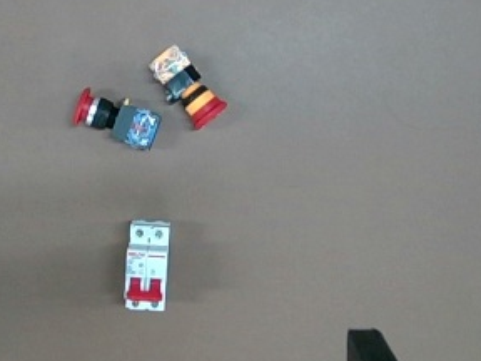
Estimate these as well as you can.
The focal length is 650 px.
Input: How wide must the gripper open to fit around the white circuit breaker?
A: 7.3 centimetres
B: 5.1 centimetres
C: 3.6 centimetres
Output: C
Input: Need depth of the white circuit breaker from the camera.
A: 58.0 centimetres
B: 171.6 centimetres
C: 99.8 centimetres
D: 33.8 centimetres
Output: A
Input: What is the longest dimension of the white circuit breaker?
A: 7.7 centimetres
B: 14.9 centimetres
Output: A
